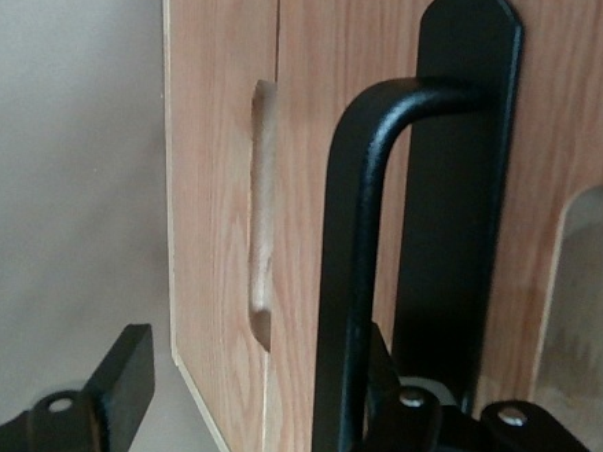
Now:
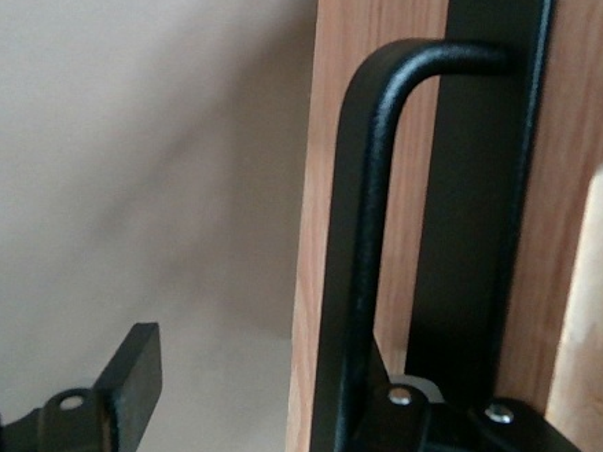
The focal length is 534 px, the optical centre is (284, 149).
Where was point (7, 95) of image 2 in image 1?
out of view
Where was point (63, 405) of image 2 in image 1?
on the gripper
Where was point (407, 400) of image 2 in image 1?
on the gripper
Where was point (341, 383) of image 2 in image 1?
on the gripper
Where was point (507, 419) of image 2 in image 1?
on the gripper
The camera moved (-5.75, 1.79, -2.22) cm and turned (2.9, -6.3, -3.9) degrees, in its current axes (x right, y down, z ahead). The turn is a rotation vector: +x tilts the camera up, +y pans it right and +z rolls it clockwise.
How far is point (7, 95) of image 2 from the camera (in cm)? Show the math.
In image 1: out of view, so can't triangulate
Depth ≈ 31.4 cm
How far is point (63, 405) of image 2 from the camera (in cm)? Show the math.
In image 1: it moves with the camera, so can't triangulate
Depth ≈ 10.9 cm
